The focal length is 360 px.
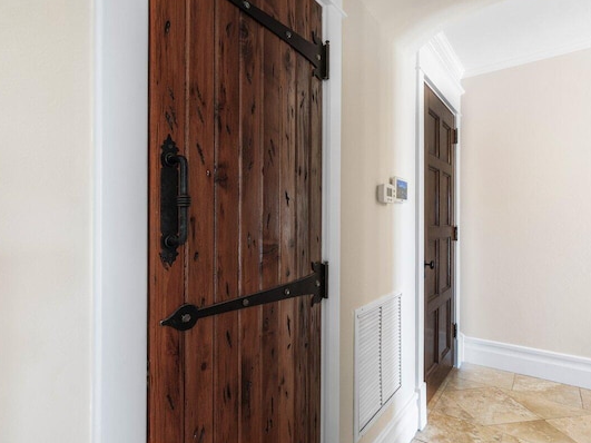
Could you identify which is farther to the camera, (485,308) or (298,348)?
(485,308)

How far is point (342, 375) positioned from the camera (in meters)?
1.56

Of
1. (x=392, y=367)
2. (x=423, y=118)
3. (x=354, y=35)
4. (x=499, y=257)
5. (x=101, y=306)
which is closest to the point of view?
(x=101, y=306)

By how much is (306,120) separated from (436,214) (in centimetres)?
187

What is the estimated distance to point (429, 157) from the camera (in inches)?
103

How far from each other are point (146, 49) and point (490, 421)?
279 cm

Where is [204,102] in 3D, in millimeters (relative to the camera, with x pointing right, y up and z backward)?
(-222, 290, -890)

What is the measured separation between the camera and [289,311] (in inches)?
48.9

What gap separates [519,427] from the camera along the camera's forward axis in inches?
88.2

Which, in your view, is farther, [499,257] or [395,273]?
[499,257]

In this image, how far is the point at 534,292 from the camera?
2.99 meters

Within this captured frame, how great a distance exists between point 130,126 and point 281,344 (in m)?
0.80

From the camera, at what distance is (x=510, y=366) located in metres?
3.08

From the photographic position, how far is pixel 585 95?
2.76 metres

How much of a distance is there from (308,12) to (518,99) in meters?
2.55

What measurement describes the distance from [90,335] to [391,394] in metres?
1.76

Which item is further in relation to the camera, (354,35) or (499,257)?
(499,257)

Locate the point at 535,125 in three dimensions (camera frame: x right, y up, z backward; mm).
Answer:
(2017, 806, -2968)

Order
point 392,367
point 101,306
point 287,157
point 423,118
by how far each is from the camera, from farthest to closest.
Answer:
point 423,118 → point 392,367 → point 287,157 → point 101,306

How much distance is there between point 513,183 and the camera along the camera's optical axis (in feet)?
10.1

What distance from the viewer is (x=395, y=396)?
205 cm

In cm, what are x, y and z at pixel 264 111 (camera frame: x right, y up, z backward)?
(-9, 33, -111)

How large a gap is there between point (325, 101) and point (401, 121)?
87cm
